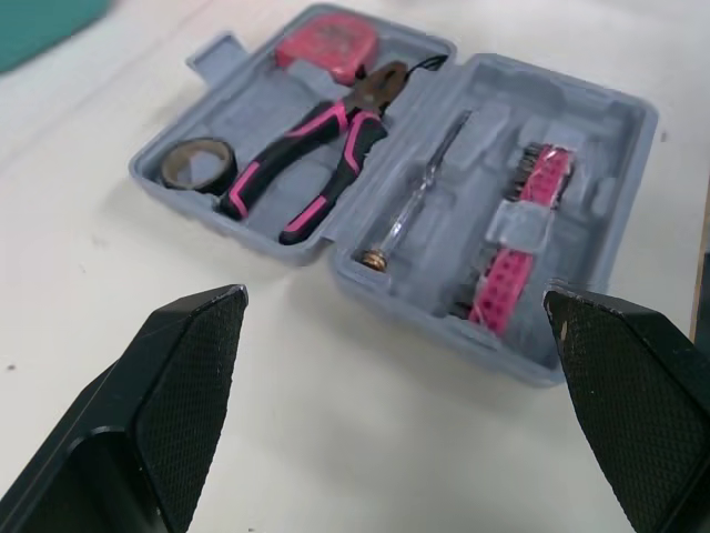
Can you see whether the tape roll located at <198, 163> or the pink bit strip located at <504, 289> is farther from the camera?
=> the tape roll
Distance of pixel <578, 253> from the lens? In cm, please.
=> ~21.9 centimeters
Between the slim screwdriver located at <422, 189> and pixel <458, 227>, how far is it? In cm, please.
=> ~2.9 centimeters
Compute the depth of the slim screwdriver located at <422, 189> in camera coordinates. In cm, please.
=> ~23.7 centimeters
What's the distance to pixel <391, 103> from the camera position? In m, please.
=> ~0.271 meters
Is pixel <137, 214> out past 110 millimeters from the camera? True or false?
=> true
